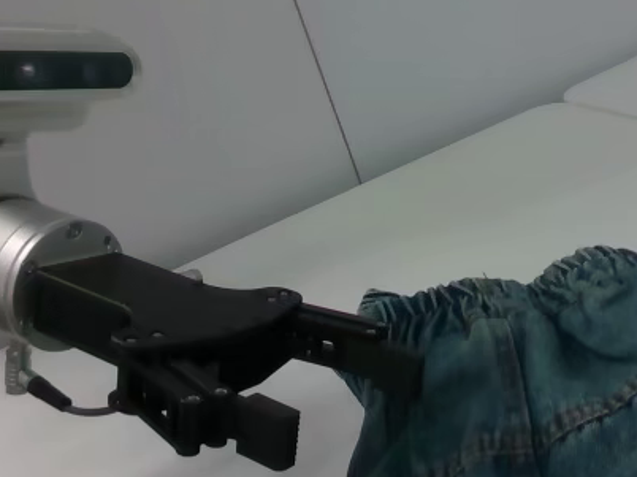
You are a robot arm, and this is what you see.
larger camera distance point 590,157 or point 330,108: point 330,108
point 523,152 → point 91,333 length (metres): 0.482
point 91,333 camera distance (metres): 0.385
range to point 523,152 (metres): 0.779
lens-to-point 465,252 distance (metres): 0.653
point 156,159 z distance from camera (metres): 0.825
